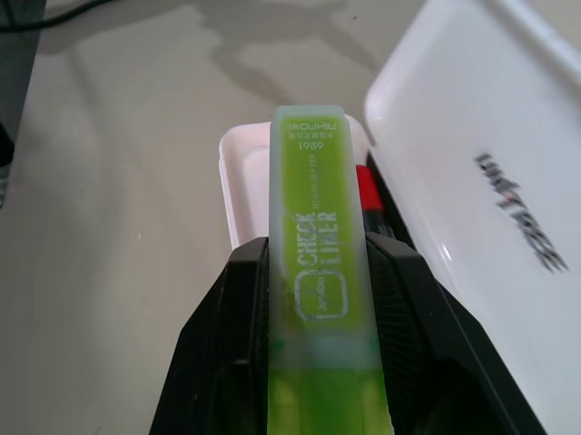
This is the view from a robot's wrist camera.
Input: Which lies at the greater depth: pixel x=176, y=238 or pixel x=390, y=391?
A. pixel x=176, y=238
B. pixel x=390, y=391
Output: A
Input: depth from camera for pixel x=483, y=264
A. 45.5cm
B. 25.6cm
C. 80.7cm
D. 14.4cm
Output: D
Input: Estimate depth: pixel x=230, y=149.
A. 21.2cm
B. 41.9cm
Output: A
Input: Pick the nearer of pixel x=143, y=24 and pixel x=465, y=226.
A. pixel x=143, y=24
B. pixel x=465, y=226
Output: B
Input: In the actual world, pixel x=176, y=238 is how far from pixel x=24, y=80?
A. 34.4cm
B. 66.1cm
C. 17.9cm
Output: C
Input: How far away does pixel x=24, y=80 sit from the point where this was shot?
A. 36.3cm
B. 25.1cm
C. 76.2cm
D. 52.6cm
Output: B
